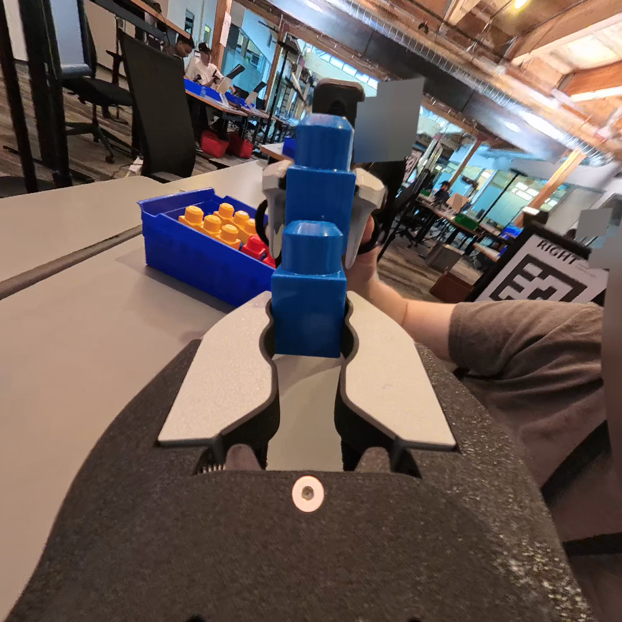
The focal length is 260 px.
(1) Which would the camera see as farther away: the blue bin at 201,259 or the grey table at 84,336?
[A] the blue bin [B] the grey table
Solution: A
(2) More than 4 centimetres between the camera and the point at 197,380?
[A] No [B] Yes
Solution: B
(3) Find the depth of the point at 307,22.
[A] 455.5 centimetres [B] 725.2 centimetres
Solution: A
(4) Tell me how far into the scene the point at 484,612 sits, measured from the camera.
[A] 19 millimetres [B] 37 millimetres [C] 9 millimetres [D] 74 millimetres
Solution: B
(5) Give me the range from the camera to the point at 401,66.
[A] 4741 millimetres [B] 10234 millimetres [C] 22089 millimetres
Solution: A
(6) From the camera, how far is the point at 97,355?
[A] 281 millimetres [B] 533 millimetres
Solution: A
